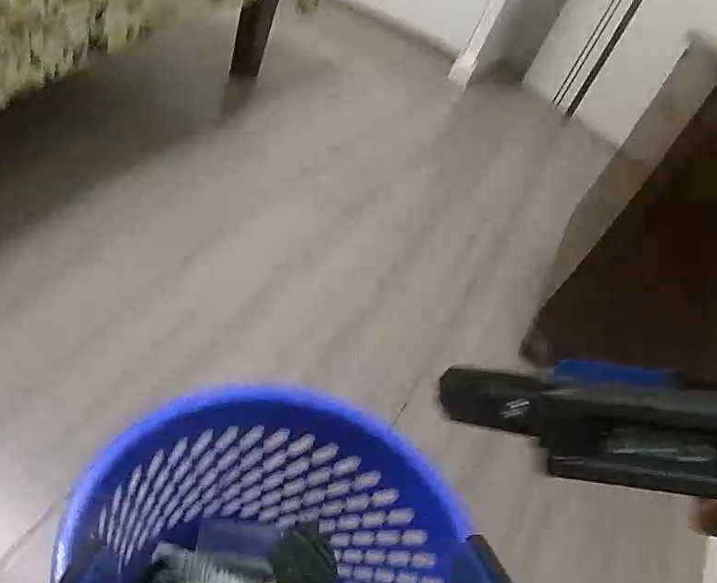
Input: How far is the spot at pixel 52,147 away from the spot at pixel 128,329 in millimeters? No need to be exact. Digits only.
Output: 411
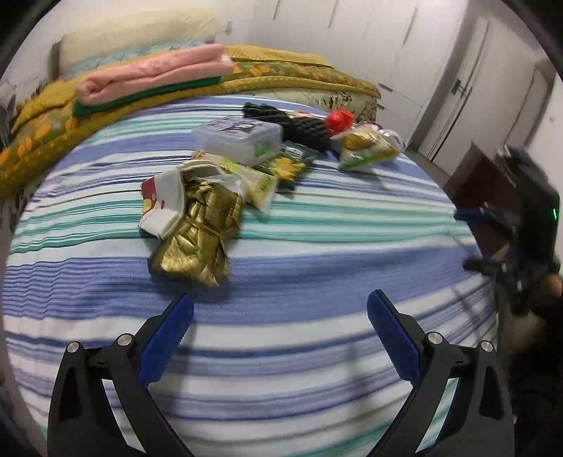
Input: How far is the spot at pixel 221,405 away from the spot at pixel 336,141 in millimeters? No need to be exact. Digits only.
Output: 310
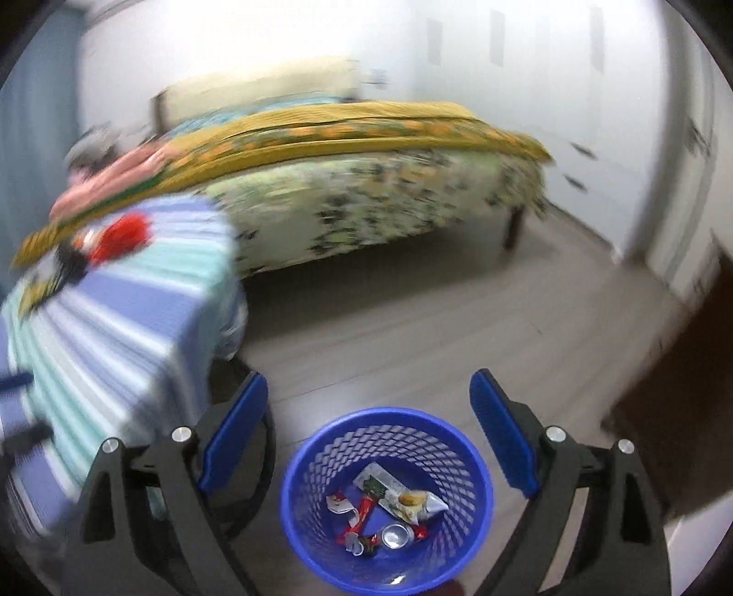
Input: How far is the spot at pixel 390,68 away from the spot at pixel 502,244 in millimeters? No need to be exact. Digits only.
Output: 2215
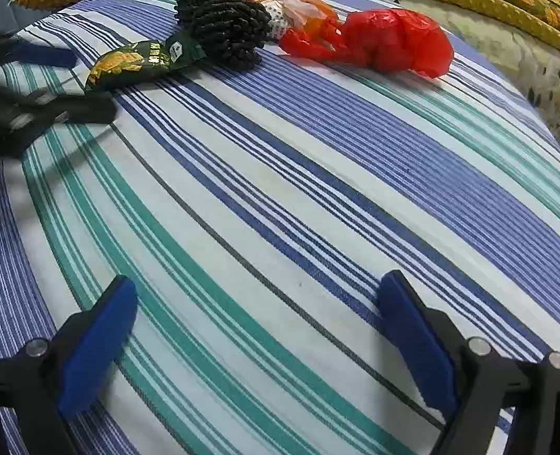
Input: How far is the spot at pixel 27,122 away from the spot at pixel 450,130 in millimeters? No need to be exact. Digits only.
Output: 231
